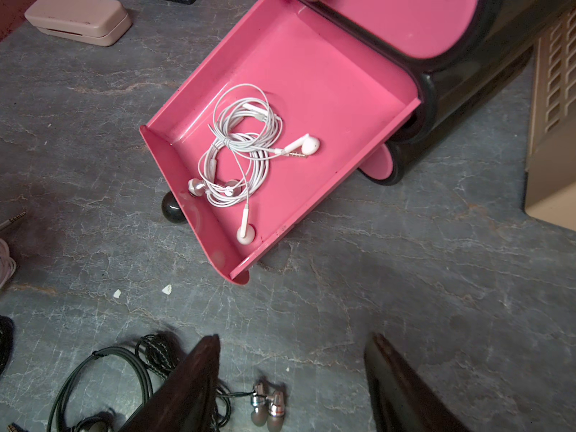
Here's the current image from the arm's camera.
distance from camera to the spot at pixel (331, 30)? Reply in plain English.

Close to 0.201 meters.

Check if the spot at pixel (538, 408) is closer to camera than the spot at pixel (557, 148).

Yes.

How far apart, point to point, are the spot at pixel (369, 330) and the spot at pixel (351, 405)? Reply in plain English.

Around 0.051 meters, point to point.

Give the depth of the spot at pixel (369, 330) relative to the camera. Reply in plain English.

The depth is 0.201 meters.

